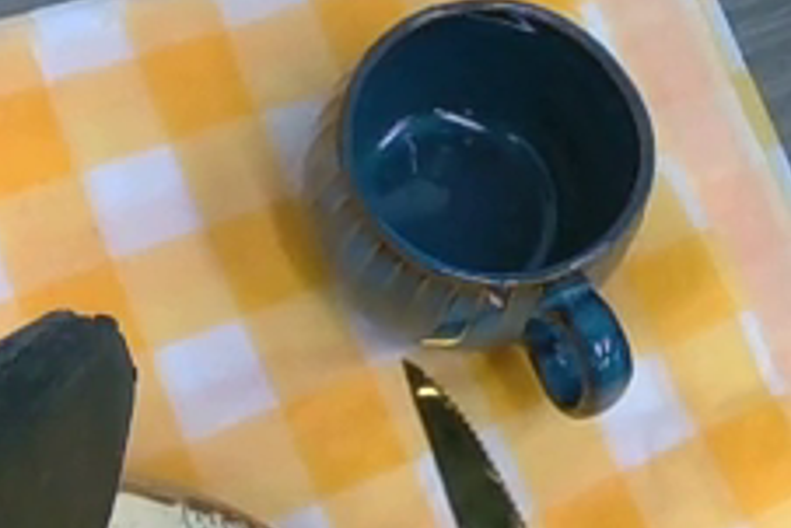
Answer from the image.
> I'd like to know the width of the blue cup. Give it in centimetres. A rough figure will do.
about 8 centimeters
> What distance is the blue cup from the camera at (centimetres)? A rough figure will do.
about 39 centimeters
